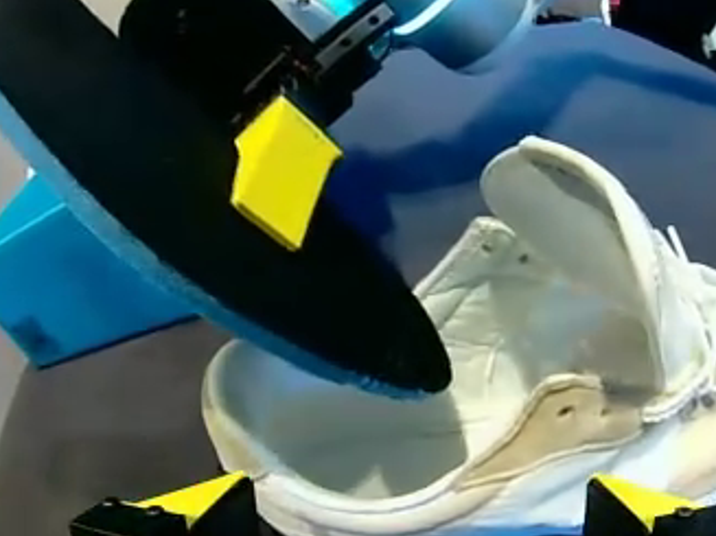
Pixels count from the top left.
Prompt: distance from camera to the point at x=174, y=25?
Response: 6.6 in.

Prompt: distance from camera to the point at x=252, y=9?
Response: 6.8 in.

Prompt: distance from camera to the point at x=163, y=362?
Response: 13.5 in.

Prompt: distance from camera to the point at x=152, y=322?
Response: 14.7 in.

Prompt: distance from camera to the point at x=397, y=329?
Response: 5.1 in.

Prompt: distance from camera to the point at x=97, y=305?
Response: 13.9 in.

